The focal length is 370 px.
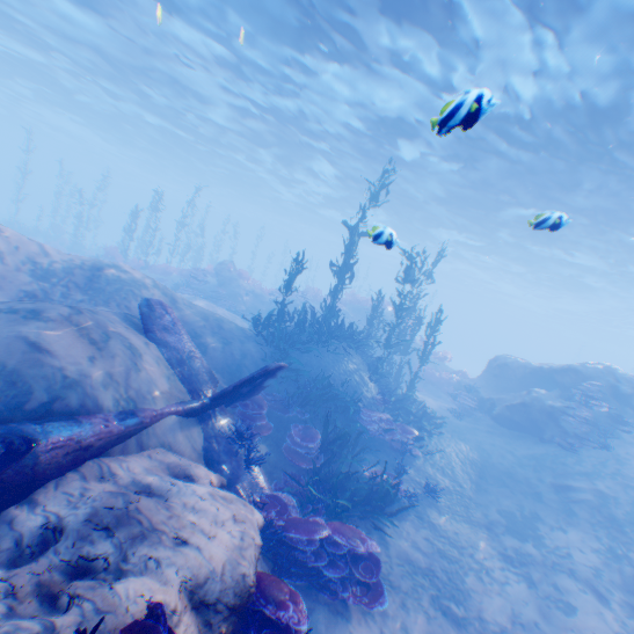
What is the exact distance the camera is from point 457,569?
8.23m

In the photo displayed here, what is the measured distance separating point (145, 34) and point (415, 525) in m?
23.8

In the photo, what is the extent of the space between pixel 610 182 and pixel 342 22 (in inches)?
540

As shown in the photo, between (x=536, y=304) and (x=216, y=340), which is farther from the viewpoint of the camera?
(x=536, y=304)

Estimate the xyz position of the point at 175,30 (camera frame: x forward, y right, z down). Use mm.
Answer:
(17641, -6354, -12844)

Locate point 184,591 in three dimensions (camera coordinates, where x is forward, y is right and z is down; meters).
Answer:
(3.52, -1.30, 2.70)

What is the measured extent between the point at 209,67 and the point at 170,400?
19.8 meters

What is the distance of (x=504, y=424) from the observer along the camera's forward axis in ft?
50.8

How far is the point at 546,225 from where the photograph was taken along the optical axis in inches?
235

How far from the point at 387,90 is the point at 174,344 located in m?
14.6

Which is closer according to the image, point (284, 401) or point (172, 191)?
point (284, 401)

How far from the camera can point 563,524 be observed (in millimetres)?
10181

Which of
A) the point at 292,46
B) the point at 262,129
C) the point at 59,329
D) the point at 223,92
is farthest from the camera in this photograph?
the point at 262,129

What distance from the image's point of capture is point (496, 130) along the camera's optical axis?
16.3 m

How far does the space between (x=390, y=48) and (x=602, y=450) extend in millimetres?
16133

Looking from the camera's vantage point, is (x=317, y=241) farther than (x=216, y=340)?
Yes

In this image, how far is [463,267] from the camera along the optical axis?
4899cm

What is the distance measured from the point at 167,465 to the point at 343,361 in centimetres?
826

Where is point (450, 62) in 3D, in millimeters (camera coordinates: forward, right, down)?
(13347, 4658, -8830)

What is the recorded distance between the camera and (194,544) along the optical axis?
3.97 metres

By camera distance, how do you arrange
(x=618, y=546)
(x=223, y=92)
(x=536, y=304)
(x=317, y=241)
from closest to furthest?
(x=618, y=546)
(x=223, y=92)
(x=536, y=304)
(x=317, y=241)

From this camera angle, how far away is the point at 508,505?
10659 millimetres

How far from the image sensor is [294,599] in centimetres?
441
